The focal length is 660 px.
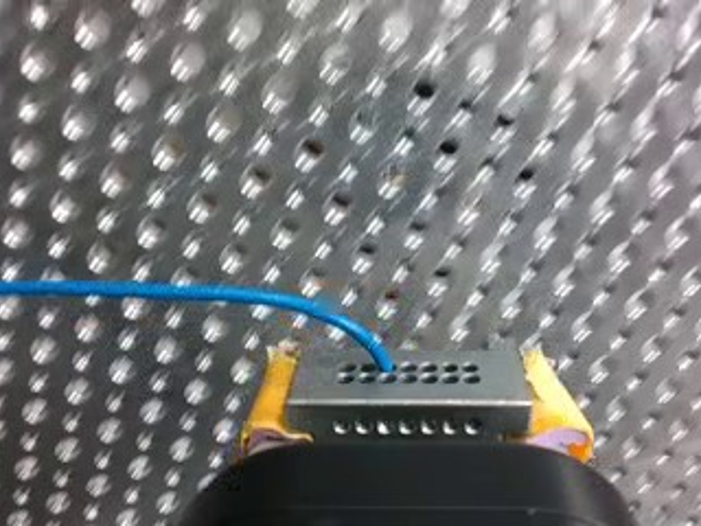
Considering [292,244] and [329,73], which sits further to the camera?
[292,244]

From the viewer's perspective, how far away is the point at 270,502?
0.078 m

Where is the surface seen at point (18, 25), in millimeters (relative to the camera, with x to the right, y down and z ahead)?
(-97, -70, 203)

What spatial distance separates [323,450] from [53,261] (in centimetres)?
18.1

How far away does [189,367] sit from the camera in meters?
0.249

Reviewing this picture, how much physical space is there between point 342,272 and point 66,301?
0.098 meters

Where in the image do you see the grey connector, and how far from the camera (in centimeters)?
(410,397), 10.9 centimeters

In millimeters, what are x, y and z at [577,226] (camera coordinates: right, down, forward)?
(77, -12, 220)

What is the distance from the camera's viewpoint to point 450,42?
199 mm

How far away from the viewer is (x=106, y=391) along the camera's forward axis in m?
0.254

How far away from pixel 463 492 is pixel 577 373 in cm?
18.2

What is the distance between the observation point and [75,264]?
0.234 metres

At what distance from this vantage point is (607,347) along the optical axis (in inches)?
9.38

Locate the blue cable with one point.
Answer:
(147, 292)

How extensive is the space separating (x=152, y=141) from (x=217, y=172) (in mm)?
22

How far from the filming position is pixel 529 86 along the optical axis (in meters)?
0.203

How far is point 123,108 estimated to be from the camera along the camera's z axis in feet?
0.694

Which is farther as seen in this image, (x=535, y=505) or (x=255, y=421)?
(x=255, y=421)
